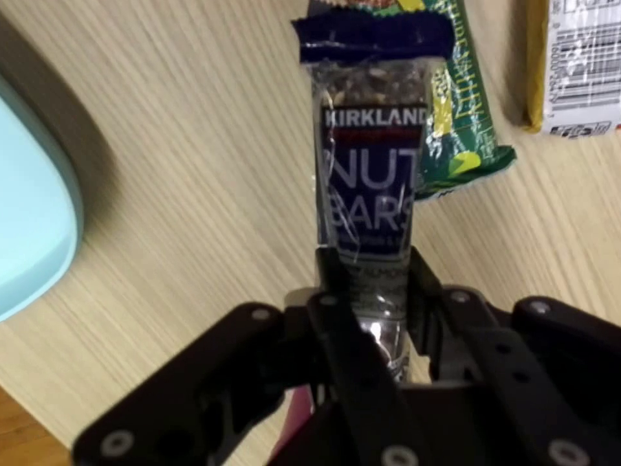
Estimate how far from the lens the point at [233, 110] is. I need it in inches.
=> about 9 in
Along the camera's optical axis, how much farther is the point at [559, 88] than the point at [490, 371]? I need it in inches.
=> about 4 in
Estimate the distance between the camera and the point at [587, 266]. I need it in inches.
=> about 10 in
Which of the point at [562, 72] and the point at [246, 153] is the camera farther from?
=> the point at [246, 153]
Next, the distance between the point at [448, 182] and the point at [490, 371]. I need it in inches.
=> about 5 in
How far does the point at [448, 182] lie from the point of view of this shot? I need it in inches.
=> about 9 in
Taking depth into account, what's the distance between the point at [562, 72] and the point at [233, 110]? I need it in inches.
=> about 6 in
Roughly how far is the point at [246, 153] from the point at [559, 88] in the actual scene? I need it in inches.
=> about 6 in
